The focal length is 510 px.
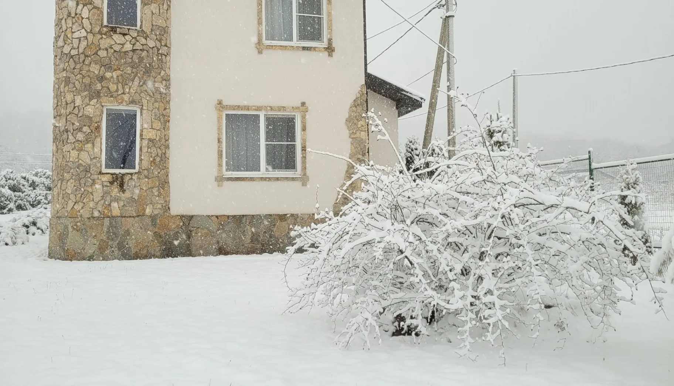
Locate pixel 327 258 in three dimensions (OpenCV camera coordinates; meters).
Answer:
(-0.09, 0.58, 4.51)

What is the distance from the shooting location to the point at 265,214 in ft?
33.4

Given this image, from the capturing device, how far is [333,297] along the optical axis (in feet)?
14.9

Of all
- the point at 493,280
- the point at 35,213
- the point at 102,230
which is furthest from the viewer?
the point at 35,213

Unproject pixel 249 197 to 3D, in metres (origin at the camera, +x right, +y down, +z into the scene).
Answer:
(-1.74, 0.08, 10.15)

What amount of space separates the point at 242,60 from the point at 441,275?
288 inches

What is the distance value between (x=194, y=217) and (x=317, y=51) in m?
4.19

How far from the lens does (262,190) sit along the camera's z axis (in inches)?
401

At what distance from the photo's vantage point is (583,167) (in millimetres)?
9203

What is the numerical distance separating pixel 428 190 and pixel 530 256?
0.95m

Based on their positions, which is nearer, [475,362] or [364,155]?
[475,362]

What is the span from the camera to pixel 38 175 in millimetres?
25781

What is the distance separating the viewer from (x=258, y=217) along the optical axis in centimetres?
1016

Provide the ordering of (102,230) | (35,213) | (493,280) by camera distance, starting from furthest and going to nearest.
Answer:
(35,213), (102,230), (493,280)

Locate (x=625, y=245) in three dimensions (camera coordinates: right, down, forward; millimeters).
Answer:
(2353, 430, 4176)

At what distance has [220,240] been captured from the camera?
10.0m

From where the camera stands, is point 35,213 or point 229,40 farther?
point 35,213

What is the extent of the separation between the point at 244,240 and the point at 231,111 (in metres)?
2.58

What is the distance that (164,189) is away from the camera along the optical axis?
32.1ft

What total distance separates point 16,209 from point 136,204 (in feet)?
56.3

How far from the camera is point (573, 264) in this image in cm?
412

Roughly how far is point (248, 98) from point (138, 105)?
6.87 ft

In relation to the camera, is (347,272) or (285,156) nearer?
(347,272)
